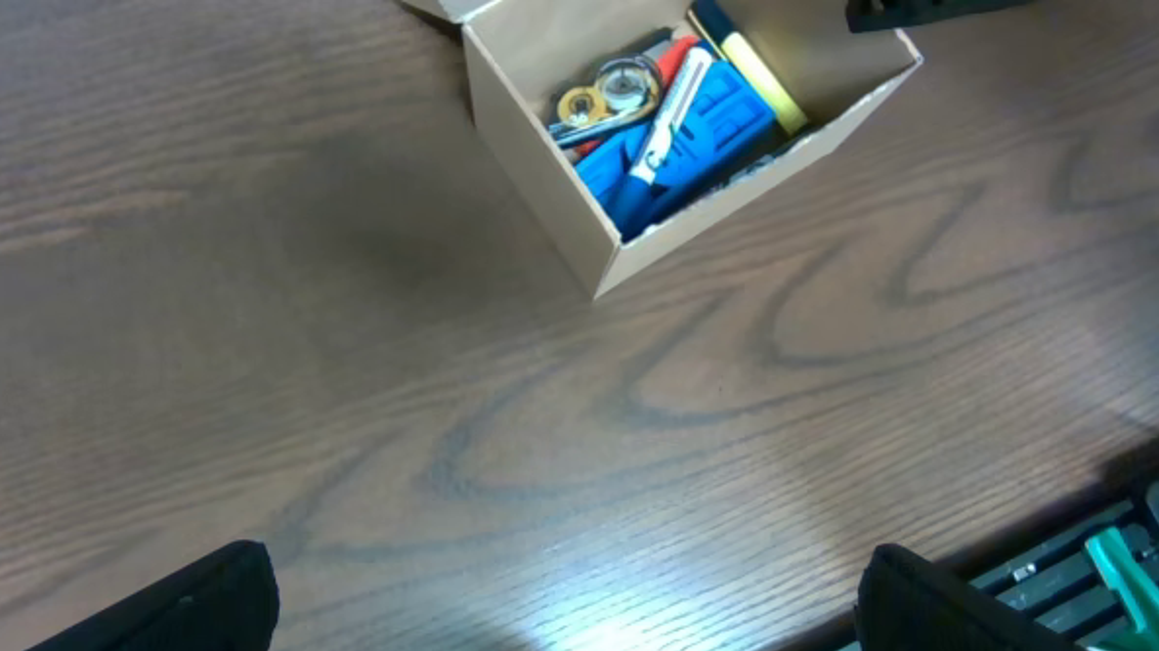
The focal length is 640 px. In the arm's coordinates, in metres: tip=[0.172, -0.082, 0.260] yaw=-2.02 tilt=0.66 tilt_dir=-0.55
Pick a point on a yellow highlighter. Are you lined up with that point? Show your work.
Yellow highlighter: at (788, 110)
Where the gripper would land if lowered straight down: (522, 506)
Offset right in the picture ≈ 0.165 m
Offset up in the picture ≈ 0.247 m
Picture right, in the arm's axes = (cos(yaw), sin(yaw)) = (cos(-2.02), sin(-2.02)) = (-0.434, -0.901)
Picture up, in the arm's axes = (-sin(yaw), cos(yaw)) = (0.901, -0.434)
Move = offset right × picture right + offset up × picture up = 0.165 × (-0.434, -0.901) + 0.247 × (0.901, -0.434) = (0.151, -0.256) m
Target = tip + move = (0.172, -0.082) + (0.151, -0.256) = (0.323, -0.338) m
Distance to move = √(0.151² + (-0.256)²) = 0.297 m
Lined up (within 0.02 m)? 0.297 ≥ 0.02, so no
